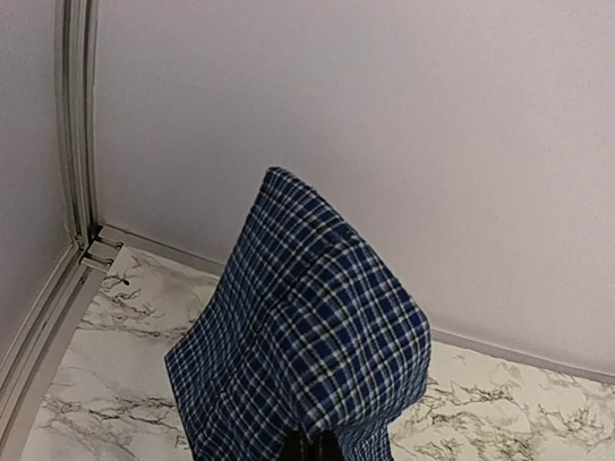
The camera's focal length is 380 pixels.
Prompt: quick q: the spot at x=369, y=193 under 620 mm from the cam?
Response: yep

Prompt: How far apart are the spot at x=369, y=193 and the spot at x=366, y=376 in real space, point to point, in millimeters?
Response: They're about 304 mm apart.

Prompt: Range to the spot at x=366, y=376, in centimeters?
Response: It's about 9.9 cm away.

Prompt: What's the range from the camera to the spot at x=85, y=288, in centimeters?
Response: About 39.4 cm.

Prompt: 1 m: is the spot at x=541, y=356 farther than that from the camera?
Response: nope

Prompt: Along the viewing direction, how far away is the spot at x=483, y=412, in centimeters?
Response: It's roughly 43.9 cm from the lens.

